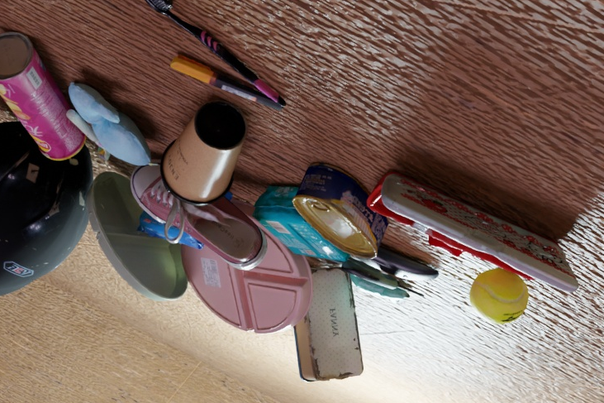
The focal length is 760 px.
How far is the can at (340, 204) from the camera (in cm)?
90.3
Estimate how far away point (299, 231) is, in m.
0.969
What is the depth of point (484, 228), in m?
0.750
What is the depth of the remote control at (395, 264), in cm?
102.3
